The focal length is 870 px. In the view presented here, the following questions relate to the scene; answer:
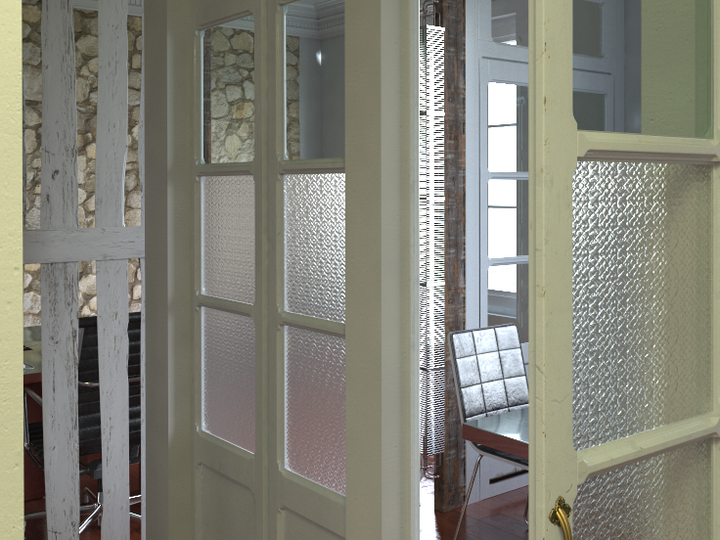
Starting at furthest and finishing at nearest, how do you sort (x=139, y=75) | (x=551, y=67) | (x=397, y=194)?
(x=139, y=75) → (x=397, y=194) → (x=551, y=67)

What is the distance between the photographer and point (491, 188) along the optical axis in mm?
4290

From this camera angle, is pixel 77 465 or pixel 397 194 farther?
pixel 77 465

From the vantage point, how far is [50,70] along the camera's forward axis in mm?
2989

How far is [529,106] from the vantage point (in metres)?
1.11

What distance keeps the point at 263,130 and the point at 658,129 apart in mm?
1462

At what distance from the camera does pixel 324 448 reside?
7.81 ft

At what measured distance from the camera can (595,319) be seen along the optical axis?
1195mm

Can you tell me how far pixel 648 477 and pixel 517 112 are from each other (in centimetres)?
329

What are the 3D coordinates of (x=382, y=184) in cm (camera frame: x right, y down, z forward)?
(5, -20, 198)

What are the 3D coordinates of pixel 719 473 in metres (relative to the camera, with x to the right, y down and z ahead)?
(0.57, 0.32, 1.41)

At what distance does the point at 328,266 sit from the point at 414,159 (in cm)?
44

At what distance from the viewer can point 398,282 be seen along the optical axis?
203cm

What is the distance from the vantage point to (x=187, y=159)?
9.43ft

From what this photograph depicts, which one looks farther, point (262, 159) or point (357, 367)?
point (262, 159)

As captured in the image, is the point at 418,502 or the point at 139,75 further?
the point at 139,75

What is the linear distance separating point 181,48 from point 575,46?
1.96 m

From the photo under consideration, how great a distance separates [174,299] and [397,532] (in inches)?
46.8

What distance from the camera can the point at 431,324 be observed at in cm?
406

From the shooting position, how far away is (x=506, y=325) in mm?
3950

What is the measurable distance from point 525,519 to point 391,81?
268 centimetres

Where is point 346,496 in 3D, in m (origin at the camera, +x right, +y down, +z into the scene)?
(-0.03, 0.54, 2.15)

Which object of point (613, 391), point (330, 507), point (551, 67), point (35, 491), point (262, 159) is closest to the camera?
point (551, 67)
